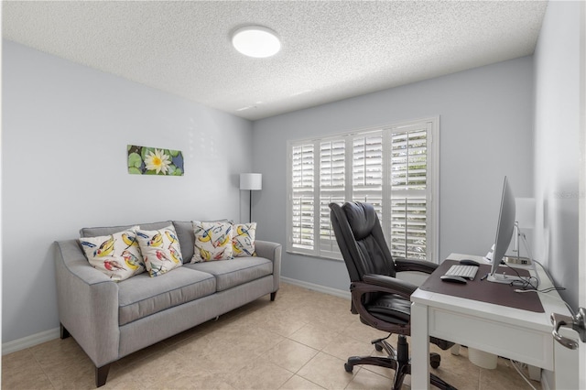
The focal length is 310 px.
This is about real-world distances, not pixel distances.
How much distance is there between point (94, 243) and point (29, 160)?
34.8 inches

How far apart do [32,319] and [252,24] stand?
9.78 ft

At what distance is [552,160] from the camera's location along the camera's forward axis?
1.86 meters

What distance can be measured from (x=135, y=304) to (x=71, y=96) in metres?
1.99

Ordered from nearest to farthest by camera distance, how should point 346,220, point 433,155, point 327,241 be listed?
1. point 346,220
2. point 433,155
3. point 327,241

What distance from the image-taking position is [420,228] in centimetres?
313

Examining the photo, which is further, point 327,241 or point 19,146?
point 327,241

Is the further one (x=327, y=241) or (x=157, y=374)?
(x=327, y=241)

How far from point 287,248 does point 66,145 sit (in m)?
2.71

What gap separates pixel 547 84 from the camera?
6.59 feet

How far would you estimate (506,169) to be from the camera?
2.73 metres

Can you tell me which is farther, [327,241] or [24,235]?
[327,241]

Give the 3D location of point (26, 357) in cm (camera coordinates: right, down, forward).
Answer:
(-207, 126, 238)

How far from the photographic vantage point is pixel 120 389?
2023mm

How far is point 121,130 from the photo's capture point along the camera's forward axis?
10.3 ft

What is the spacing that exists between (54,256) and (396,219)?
324 centimetres

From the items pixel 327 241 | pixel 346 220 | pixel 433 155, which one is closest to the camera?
pixel 346 220

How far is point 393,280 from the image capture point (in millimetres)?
1833

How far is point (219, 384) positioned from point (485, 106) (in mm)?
3161

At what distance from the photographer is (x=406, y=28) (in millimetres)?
2262

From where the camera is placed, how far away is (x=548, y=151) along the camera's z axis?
6.43 ft

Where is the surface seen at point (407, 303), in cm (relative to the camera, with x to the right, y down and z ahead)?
(76, 72, 204)

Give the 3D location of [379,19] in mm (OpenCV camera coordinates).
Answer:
(608, -1231, 2162)
